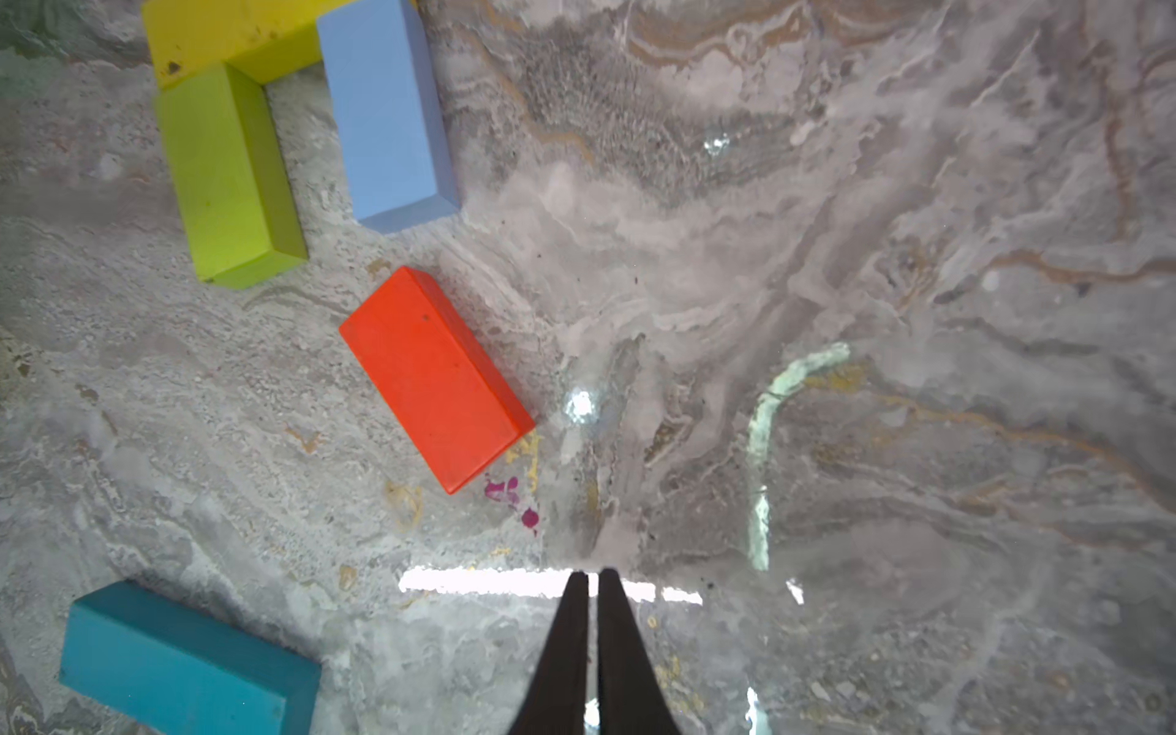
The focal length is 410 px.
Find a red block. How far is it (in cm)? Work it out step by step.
Location: (433, 379)
Edges: (375, 291), (493, 461)
Size in the image = √((493 - 375)² + (461 - 291)²) = 207 px
True size ≈ 6.0 cm
Depth = focal length × true size / size in the image = 410 × 6.0 / 207 = 11.9 cm
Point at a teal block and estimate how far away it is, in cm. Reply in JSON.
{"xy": [185, 663], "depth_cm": 14.0}
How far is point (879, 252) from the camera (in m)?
0.116
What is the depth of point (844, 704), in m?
0.120
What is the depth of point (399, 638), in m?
0.142
